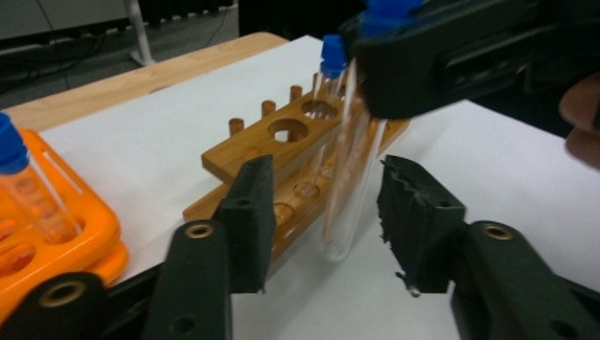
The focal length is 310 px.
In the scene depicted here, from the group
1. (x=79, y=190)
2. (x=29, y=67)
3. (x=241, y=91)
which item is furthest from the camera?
(x=29, y=67)

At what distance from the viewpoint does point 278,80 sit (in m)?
0.387

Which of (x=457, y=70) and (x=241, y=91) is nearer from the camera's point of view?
(x=457, y=70)

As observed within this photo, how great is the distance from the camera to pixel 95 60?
1.643 m

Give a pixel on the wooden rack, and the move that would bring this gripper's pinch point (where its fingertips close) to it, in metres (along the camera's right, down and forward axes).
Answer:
[283, 166], offset (-0.017, -0.009, 0.035)

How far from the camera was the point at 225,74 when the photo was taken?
38.4 cm

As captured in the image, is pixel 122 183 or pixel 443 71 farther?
pixel 122 183

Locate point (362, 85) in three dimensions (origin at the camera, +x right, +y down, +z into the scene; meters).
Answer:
(0.017, -0.023, 0.084)

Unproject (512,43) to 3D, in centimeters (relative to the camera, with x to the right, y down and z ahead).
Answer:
(5.2, -3.1, 7.4)

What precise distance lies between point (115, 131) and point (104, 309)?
27.2 cm

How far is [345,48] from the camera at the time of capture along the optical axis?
0.312ft

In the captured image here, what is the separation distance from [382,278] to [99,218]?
0.566 feet

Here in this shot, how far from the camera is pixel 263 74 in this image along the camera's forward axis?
15.50 inches

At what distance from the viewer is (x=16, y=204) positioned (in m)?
0.126

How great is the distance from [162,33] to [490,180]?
220.1 centimetres

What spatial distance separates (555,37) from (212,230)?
93mm

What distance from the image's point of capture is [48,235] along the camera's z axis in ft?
0.469

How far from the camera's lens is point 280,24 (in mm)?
1377
